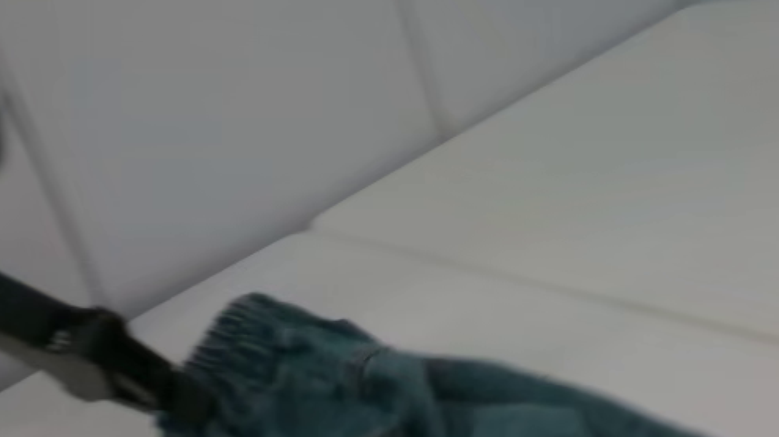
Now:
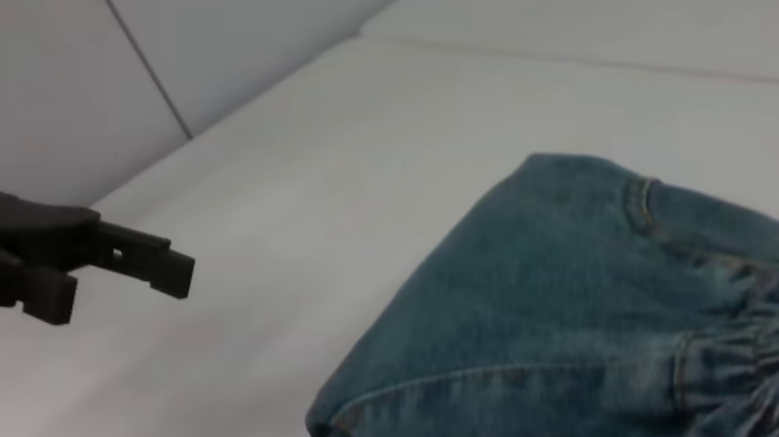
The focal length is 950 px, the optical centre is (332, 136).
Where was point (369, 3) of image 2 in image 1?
[326, 195]
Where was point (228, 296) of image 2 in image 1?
out of view
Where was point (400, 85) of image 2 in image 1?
[352, 290]
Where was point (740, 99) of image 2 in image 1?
[737, 355]
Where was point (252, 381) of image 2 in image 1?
out of view
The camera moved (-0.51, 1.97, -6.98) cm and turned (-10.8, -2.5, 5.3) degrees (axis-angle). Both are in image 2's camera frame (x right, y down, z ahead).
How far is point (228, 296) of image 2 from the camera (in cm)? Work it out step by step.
Same point in image 1: out of view, so can't triangulate
Estimated depth ≈ 62.4 cm
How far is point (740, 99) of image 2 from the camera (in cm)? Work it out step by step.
Same point in image 1: (737, 355)
Lens distortion: small
With the camera's turn undone = (737, 355) rotated by (10.8, 2.5, -5.3) degrees = (788, 135)
Shift in x = 788 − 740 = 48 px
Pixels from centre = 788 − 332 = 456 px
Depth = (focal length × move right − pixels from centre × move ahead) / shift = (950 × (-0.51) − 456 × (-6.98)) / 48 = (-484.5 − (-3182.88)) / 48 = 2698.38 / 48 = 56.2 cm
